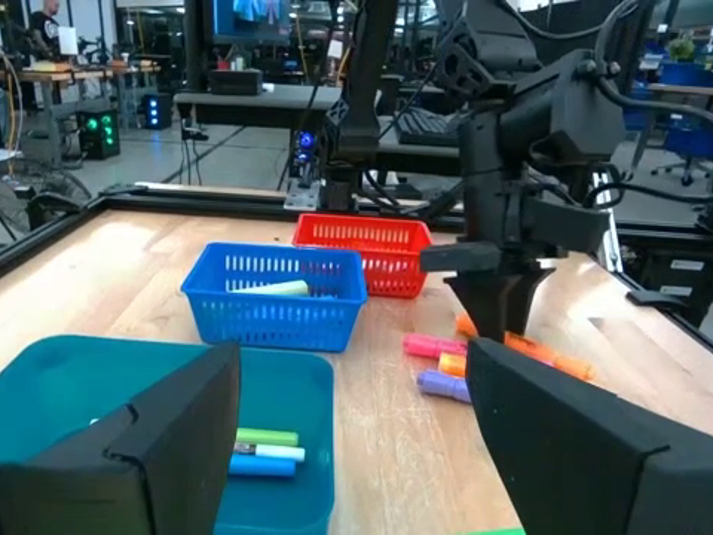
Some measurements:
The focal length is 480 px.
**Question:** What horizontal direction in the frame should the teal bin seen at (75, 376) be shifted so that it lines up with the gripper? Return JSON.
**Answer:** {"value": "right"}

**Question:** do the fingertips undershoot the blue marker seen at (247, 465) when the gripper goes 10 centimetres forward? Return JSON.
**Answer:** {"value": true}

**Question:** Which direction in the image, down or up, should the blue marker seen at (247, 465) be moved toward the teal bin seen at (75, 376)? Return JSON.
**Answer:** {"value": "up"}

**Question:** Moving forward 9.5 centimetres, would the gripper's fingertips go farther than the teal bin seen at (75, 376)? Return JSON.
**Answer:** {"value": false}

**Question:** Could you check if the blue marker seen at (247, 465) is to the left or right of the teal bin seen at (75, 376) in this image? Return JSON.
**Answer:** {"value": "right"}

